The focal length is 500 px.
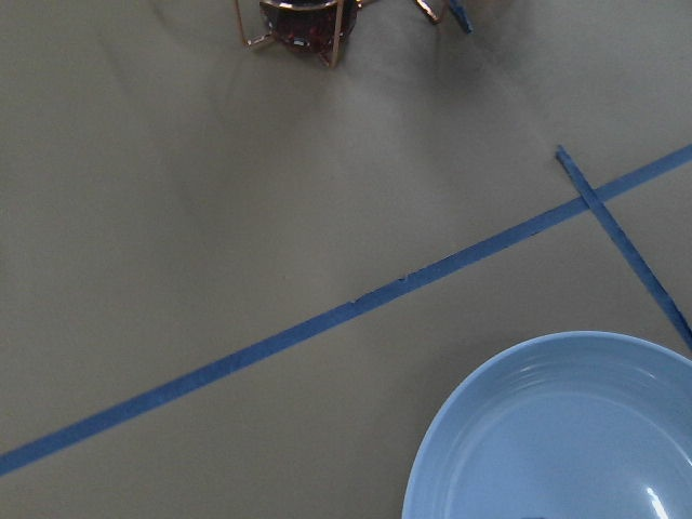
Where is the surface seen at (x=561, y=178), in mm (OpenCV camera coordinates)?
(134, -52, 313)

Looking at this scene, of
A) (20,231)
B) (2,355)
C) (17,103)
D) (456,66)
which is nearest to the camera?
(2,355)

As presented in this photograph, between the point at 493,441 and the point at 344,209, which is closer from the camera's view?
the point at 493,441

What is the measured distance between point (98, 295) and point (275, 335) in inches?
3.77

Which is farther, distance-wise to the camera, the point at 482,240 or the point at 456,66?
the point at 456,66

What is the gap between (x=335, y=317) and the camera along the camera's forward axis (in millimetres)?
271

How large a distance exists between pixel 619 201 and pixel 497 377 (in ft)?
0.471

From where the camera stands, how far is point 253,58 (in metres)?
0.321

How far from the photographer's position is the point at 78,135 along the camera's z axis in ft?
0.963

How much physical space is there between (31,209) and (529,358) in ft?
0.919

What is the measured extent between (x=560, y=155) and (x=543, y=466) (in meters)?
0.186

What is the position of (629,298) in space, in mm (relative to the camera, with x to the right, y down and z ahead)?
(164, 21, 291)

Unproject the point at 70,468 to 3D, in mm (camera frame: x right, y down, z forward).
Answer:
(-130, 97, 236)

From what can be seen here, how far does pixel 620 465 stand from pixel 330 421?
6.01 inches

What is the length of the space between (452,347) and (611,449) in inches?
3.81

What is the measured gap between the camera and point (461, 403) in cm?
25.0

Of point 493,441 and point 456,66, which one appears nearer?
point 493,441

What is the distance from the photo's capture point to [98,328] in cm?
26.0

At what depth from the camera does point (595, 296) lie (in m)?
0.289

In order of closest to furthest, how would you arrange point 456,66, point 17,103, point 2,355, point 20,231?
point 2,355
point 20,231
point 17,103
point 456,66

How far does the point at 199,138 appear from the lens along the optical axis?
0.299 metres

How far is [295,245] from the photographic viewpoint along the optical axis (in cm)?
28.2

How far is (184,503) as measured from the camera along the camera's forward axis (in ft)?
0.776
